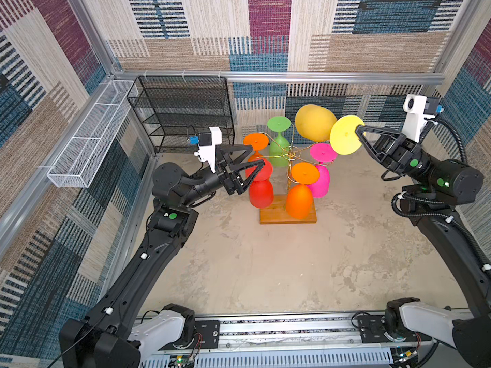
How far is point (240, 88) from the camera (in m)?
1.038
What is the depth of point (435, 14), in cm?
83.7
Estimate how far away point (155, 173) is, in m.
0.496
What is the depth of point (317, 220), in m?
0.976
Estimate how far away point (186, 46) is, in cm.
89.6
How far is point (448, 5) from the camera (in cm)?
81.9
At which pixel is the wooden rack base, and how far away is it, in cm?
(272, 214), 99.4 cm
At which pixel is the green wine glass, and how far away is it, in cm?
(279, 156), 77.1 cm
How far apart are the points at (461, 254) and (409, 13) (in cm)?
76.0
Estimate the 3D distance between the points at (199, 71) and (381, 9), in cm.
64.7
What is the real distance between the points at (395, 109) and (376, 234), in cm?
55.7
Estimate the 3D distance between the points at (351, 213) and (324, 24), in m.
0.683
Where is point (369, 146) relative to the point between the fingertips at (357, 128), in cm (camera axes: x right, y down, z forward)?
2.4, 3.5, 0.4
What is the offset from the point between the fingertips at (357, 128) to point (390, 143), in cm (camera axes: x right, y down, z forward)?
6.4, 2.8, 0.1
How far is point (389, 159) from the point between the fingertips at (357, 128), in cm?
8.3
